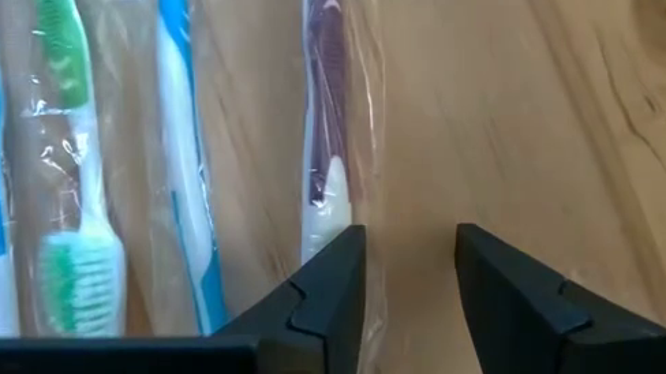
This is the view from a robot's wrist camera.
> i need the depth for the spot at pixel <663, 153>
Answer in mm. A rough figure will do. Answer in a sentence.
The depth is 96 millimeters.
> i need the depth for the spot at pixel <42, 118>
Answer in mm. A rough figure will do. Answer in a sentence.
The depth is 133 millimeters.
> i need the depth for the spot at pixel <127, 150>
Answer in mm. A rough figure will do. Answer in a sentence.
The depth is 129 millimeters.
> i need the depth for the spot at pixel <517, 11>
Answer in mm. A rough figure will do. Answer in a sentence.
The depth is 103 millimeters.
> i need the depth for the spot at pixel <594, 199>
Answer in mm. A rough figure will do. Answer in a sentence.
The depth is 100 millimeters.
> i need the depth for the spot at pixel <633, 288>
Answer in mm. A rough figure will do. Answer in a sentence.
The depth is 98 millimeters.
